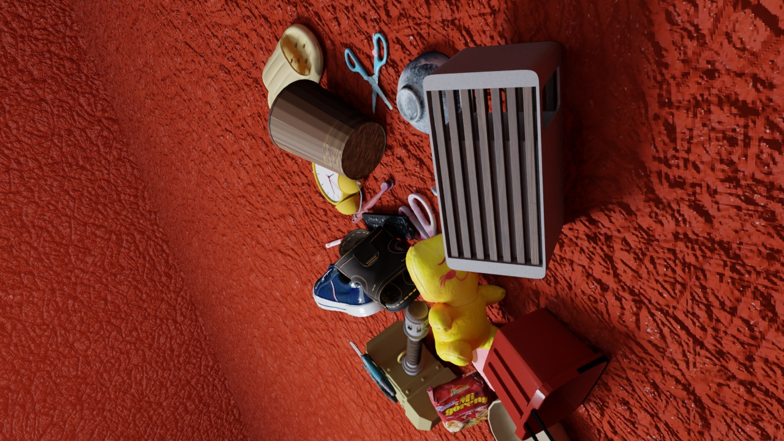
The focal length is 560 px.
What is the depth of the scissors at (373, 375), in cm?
104.9
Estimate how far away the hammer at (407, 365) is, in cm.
97.6
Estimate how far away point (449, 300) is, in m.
0.785
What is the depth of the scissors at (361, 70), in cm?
87.7
